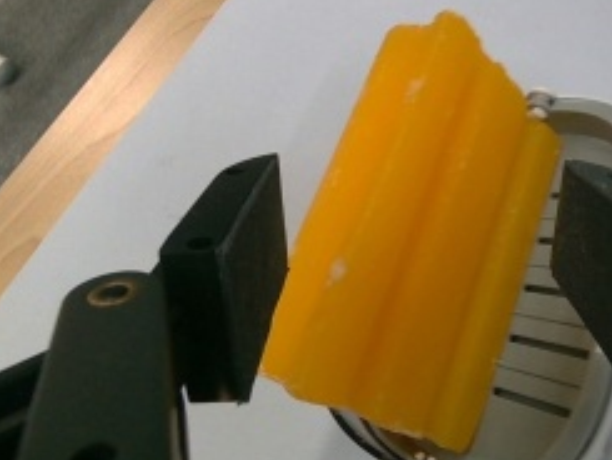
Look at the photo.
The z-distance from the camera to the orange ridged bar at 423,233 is 14.5 centimeters.
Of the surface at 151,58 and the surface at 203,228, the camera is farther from the surface at 151,58.
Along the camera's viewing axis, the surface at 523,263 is 16.0 centimeters out.
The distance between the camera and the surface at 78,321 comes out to 7.4 centimeters.
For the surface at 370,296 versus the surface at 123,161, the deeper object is the surface at 123,161.
